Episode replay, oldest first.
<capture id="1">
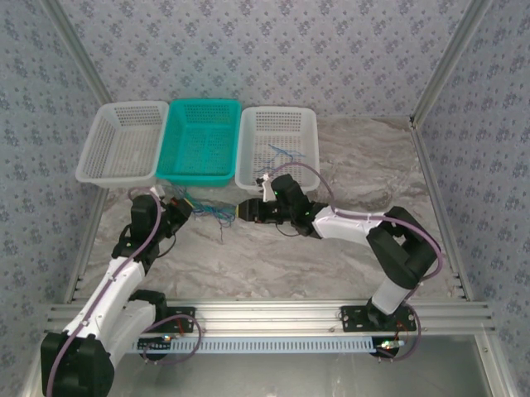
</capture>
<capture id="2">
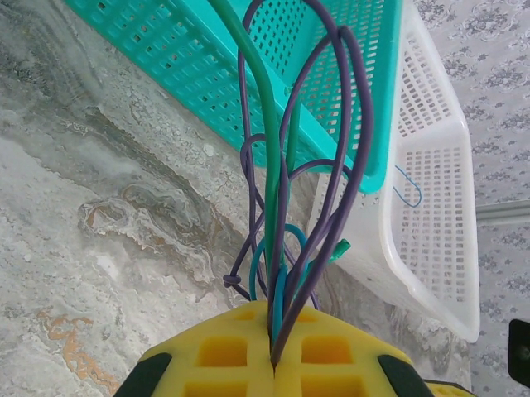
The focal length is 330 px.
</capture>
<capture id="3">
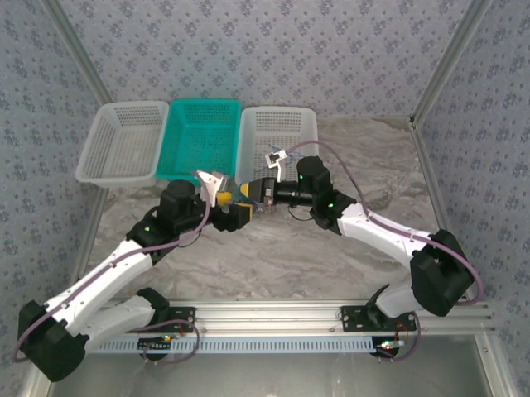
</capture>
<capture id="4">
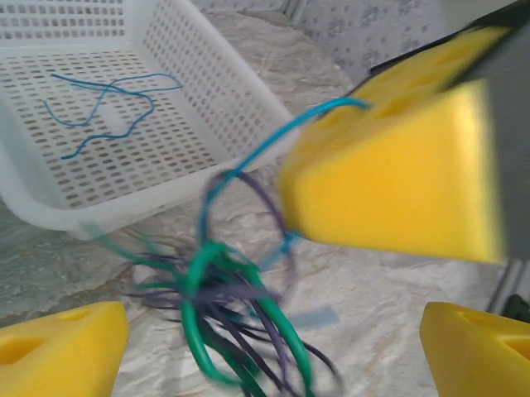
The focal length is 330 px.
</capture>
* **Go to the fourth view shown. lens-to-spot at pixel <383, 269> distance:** 423 millimetres
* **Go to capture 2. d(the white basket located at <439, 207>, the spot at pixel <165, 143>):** 406 millimetres
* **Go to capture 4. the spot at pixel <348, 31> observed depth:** 742 millimetres
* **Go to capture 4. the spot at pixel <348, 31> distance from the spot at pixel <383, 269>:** 578 millimetres
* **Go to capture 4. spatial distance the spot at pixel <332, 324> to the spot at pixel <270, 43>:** 552 millimetres
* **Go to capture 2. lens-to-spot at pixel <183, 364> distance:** 60 millimetres
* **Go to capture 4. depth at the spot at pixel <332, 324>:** 350 millimetres
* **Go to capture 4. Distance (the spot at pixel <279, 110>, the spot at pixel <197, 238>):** 165 millimetres
